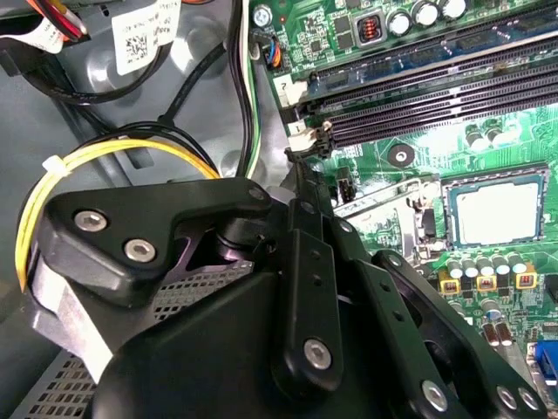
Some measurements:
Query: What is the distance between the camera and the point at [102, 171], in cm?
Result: It's roughly 20.0cm from the lens.
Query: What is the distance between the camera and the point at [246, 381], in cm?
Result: It's roughly 6.0cm from the lens.
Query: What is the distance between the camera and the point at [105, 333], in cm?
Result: It's roughly 6.5cm from the lens.
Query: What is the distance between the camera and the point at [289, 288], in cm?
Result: It's roughly 7.8cm from the lens.
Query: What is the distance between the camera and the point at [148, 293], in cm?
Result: It's roughly 7.2cm from the lens.
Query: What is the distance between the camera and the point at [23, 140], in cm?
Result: It's roughly 15.9cm from the lens.
